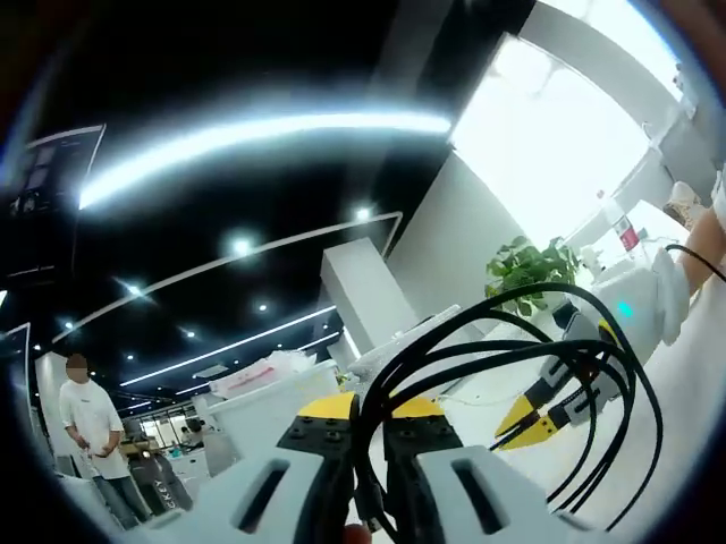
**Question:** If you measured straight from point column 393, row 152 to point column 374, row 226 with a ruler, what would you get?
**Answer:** 1.33 m

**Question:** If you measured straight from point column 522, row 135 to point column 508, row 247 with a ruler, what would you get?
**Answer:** 1.98 m

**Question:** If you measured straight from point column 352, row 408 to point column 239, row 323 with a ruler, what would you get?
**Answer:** 4.78 m

